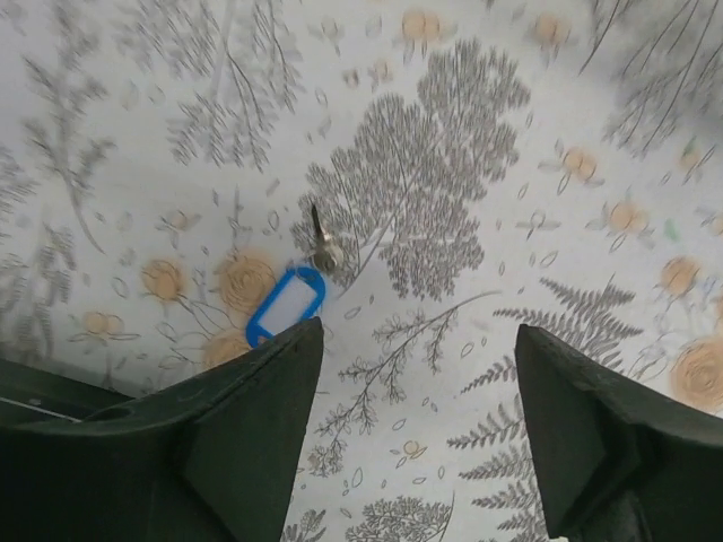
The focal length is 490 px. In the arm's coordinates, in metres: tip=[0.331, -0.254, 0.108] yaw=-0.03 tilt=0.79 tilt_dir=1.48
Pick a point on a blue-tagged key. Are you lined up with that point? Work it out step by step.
Blue-tagged key: pixel (292, 304)
Spot straight below the gripper: (407, 299)
Error right in the image ≈ -0.055 m
Error up in the image ≈ -0.002 m
Image right, in the arm's axes = (cos(yaw), sin(yaw)) = (cos(-0.03), sin(-0.03)) = (1.000, -0.030)
Image up, in the arm's axes = (-sin(yaw), cos(yaw)) = (0.030, 1.000)
Move = error right × image right + error up × image up = -0.055 × (1.000, -0.030) + (-0.002) × (0.030, 1.000) = (-0.055, 0.000) m
New position = tip + move = (0.331, -0.254) + (-0.055, 0.000) = (0.276, -0.254) m
Length of the move = √((-0.055)² + 0.000²) = 0.055 m
Lined up (within 0.02 m)? 0.055 ≥ 0.02, so no
